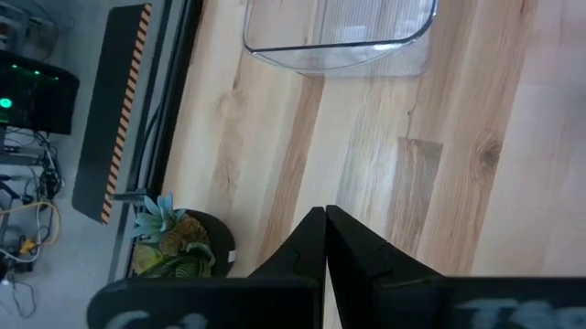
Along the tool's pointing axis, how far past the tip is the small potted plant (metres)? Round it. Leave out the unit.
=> 0.14
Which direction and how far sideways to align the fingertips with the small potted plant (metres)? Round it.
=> 0.12 to the left
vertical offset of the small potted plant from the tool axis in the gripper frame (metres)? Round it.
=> 0.11 down
